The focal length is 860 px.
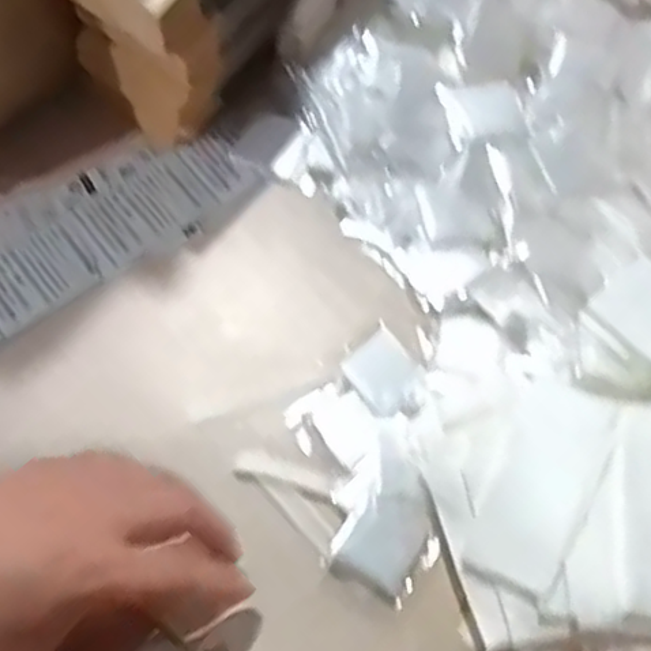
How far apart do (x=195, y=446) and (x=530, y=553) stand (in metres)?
0.175

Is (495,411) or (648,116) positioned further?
(648,116)

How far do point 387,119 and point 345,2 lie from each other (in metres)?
0.097

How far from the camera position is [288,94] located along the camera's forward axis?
1.811ft

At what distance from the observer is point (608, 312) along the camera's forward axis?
0.457 metres

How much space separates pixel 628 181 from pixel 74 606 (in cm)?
37.6

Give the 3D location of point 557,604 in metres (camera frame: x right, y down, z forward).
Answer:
(0.104, 0.125, 0.380)

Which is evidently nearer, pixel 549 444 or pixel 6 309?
pixel 549 444

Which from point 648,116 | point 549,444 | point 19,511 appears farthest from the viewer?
point 648,116

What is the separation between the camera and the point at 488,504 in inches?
15.78

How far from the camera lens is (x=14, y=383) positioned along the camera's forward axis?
472 mm

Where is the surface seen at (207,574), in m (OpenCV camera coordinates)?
(-0.051, 0.107, 0.370)

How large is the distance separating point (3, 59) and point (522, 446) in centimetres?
33.6

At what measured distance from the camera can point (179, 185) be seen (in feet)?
1.684

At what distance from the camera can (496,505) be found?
40.0cm

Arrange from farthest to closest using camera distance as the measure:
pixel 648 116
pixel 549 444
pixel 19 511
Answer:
pixel 648 116
pixel 549 444
pixel 19 511

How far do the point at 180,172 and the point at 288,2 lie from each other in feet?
0.390

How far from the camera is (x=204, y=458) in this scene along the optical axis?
1.451 ft

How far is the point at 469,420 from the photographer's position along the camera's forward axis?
1.359 ft

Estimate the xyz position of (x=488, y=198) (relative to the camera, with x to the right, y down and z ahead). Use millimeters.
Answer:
(93, -73, 489)

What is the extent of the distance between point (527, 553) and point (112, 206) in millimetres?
303

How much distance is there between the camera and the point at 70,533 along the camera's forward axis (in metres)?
0.344
